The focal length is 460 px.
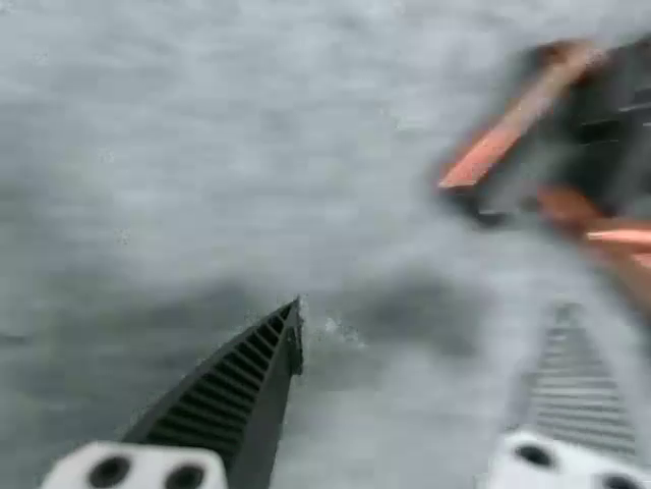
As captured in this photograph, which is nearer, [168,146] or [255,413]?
[255,413]

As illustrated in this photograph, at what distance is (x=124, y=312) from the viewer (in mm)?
161

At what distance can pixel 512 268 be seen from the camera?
0.137m

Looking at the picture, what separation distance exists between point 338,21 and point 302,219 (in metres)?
0.075

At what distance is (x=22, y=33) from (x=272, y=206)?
140 millimetres

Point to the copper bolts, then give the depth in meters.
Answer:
(519, 112), 0.146 meters

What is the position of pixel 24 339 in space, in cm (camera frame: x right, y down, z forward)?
(-10.9, 3.4, 16.7)

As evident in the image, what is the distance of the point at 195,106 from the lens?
0.171 m

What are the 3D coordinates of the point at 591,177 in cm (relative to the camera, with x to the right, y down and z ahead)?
(8.0, -2.1, 13.8)

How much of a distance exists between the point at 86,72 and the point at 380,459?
0.179 metres

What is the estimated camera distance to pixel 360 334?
0.142 m

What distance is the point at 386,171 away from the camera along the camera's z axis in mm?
151

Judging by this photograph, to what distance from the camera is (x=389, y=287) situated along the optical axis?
14.2 centimetres

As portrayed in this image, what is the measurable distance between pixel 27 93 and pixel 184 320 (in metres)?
0.119

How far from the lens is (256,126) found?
0.164 metres

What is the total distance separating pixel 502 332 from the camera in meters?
0.133

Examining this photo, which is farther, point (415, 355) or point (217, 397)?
point (415, 355)

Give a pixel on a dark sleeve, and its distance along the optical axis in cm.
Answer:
(610, 112), 13.8 cm

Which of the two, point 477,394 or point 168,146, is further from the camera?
point 168,146
